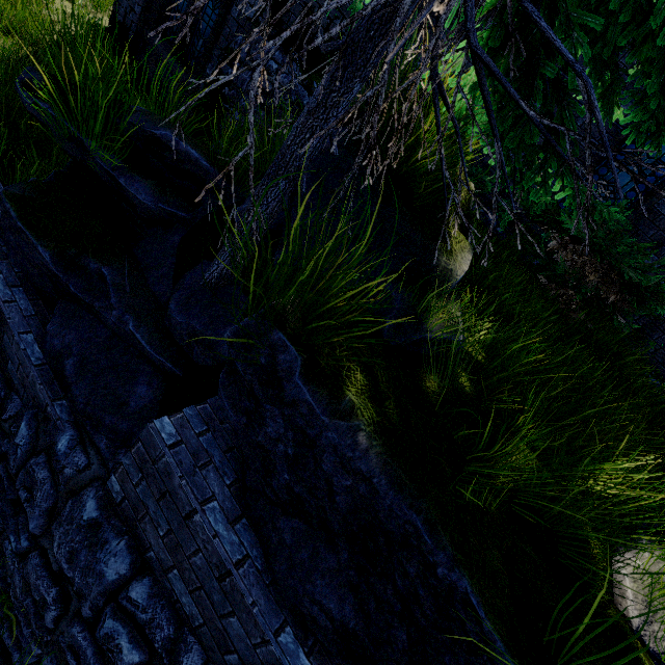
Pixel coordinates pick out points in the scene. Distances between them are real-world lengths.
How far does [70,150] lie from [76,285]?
151cm

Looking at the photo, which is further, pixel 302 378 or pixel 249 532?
pixel 249 532

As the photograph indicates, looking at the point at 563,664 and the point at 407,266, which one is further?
the point at 407,266

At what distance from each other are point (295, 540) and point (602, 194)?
811 cm

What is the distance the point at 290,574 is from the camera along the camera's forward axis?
5.98 ft

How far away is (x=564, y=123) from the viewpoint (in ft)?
6.81

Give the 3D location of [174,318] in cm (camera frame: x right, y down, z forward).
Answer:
(-137, -12, 287)

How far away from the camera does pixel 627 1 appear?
2.13m

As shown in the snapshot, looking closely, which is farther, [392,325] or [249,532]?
[392,325]

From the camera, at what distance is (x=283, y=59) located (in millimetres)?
6098

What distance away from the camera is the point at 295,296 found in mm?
1802

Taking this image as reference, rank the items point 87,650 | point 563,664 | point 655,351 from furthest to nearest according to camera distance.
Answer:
point 655,351 > point 87,650 > point 563,664

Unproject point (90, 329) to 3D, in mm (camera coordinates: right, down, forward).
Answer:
(-2194, -24, 3020)

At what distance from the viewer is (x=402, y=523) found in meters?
1.62

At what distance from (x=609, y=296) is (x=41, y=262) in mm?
6323

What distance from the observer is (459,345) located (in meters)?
2.70

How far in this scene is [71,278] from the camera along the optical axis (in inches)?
117

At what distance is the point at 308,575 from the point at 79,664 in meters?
1.92

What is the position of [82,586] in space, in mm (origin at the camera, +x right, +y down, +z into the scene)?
(-1657, 1685, 2205)

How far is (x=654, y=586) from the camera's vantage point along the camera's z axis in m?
2.13

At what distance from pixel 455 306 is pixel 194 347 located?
87.1 inches

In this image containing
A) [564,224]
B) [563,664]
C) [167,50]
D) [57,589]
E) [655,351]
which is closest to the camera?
[563,664]

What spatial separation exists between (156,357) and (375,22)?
2.75 m
